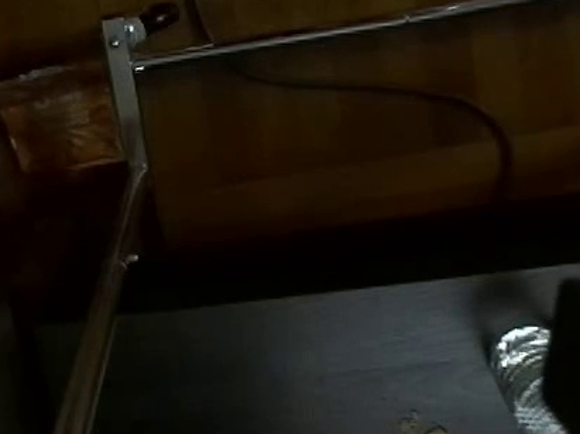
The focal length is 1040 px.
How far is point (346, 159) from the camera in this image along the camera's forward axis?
1391 mm

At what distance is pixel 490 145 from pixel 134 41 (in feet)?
1.555

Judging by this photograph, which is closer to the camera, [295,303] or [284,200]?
[295,303]

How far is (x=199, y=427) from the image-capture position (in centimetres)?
96.3

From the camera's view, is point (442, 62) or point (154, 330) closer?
point (154, 330)

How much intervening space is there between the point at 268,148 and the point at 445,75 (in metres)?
0.234

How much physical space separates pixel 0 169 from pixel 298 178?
392 millimetres

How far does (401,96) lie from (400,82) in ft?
0.062

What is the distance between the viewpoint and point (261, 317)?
92.7 centimetres

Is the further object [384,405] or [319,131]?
[319,131]

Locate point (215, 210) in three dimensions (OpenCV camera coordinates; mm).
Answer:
(-101, -8, 1394)

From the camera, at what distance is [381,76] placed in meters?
1.351

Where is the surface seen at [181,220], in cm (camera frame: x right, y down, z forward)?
(-14.6, 0.5, 139.6)

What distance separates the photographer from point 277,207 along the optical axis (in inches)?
54.76

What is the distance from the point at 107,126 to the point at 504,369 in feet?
2.018

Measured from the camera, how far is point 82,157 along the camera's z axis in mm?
1318

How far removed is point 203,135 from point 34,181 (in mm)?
230

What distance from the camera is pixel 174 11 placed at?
1274 millimetres

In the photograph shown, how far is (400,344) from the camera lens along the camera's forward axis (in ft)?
3.075

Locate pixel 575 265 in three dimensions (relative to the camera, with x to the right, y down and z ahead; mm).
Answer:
(230, 40, 929)

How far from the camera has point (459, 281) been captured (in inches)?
36.23
